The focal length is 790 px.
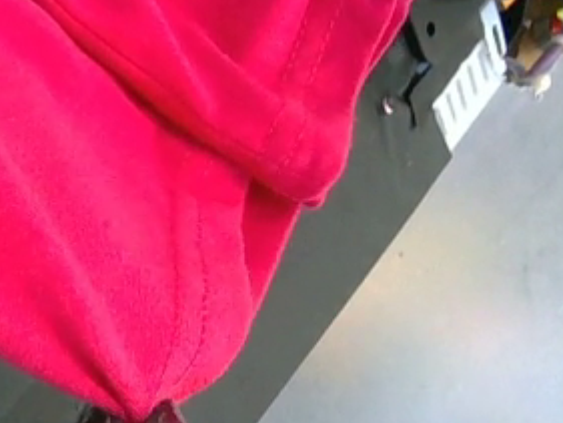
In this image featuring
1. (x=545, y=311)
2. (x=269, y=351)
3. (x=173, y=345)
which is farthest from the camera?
(x=545, y=311)

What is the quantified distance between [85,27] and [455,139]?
24.8 centimetres

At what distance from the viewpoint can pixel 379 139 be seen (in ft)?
1.180

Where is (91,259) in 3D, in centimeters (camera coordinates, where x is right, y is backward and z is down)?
(-3.8, -15.4, 0.9)

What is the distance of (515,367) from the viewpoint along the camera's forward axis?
18.80 inches

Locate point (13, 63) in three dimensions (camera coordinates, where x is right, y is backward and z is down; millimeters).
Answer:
(-60, -175, -33)

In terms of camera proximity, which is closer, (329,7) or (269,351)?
(329,7)

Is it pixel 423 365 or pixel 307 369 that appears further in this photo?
pixel 423 365

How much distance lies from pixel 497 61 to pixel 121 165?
29.0 centimetres

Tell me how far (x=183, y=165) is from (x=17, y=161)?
0.169 ft

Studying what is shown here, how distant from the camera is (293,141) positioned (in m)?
0.207

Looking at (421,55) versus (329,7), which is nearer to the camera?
(329,7)

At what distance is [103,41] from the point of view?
0.643 ft

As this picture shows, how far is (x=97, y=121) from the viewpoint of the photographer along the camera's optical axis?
0.615ft

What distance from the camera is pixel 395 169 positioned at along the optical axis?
1.215ft

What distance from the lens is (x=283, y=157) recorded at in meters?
0.206

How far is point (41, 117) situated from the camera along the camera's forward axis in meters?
0.171

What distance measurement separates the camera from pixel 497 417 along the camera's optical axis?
0.467 metres

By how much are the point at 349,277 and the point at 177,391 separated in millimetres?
210

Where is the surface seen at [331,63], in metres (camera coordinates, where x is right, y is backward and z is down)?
(0.012, -0.219, -0.038)

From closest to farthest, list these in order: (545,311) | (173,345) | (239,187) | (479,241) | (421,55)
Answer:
(173,345)
(239,187)
(421,55)
(479,241)
(545,311)

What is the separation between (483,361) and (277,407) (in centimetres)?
16.6

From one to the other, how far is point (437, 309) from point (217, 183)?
236 millimetres
